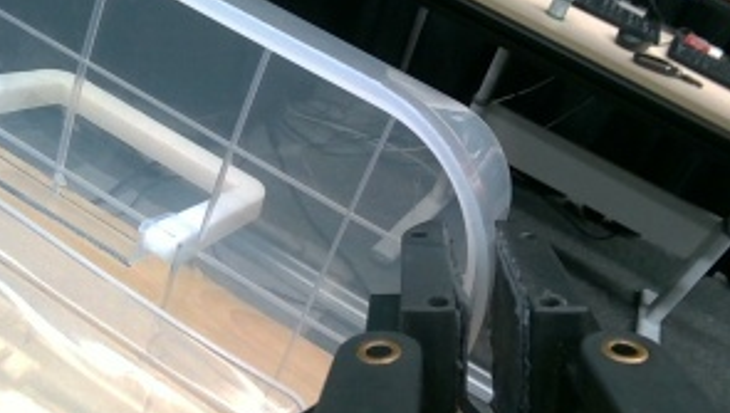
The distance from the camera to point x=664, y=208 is 1.4 m.
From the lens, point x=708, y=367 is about 1.5 m away.
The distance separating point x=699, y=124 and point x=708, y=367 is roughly 1.1 m.
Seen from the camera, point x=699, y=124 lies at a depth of 0.8 m.
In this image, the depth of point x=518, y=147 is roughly 1.5 m.
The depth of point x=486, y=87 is 1.4 m.
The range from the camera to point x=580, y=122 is 1.7 m.
